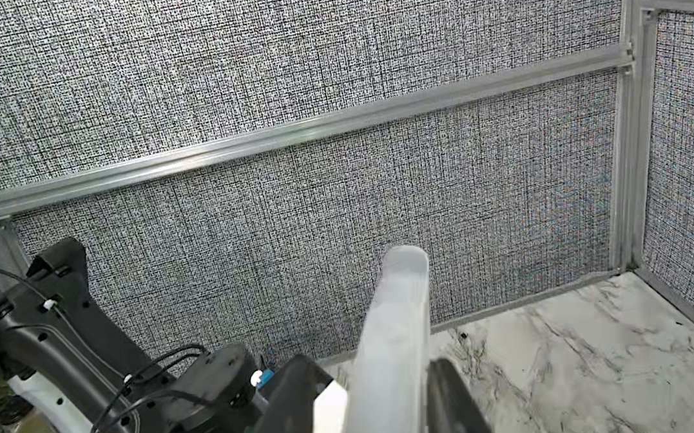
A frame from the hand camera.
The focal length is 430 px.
<question>depth of the spot at (336, 78)
In centimetres, please. A rough figure will do. Answer in a sentence.</question>
<answer>From where the picture was taken, the spot at (336, 78) is about 65 cm away.</answer>
<question>Give me the range from the camera to the spot at (42, 190). In centimetres, please. A rough figure will do. Answer in a sentence.</question>
<answer>Seen from the camera, the spot at (42, 190) lies at a depth of 65 cm.</answer>
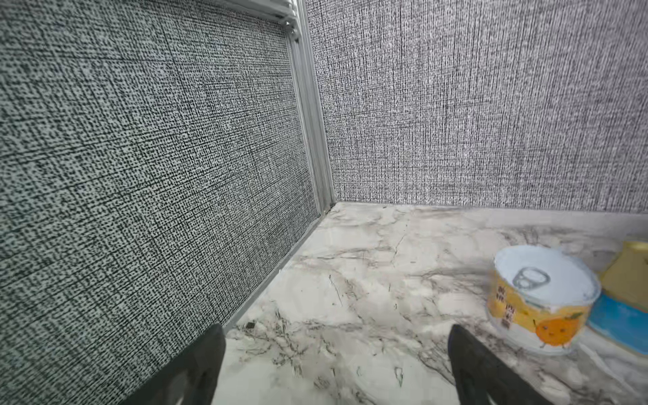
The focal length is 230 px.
<question>depth of the round can at pixel (543, 302)
In centimetres, please. A rough figure will do. Answer in a sentence.</question>
<answer>From where the picture was taken, the round can at pixel (543, 302) is about 19 cm away.</answer>
<question>Give me the range from the camera to the spot at (91, 200). In centimetres, please. A rough figure will do. Answer in a sentence.</question>
<answer>Seen from the camera, the spot at (91, 200) lies at a depth of 23 cm.</answer>
